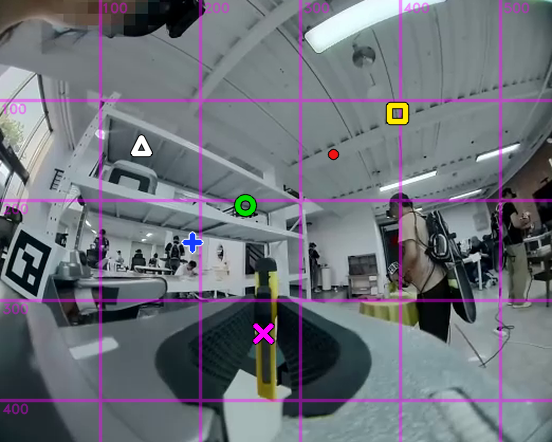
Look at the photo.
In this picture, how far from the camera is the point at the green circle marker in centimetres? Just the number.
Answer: 191
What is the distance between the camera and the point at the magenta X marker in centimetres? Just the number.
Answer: 10
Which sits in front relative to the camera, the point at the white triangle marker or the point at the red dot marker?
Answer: point at the white triangle marker
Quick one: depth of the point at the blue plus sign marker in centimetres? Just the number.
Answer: 555
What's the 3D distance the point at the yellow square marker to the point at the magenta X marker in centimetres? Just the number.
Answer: 272
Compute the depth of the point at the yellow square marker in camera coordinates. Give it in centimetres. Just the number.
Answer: 163
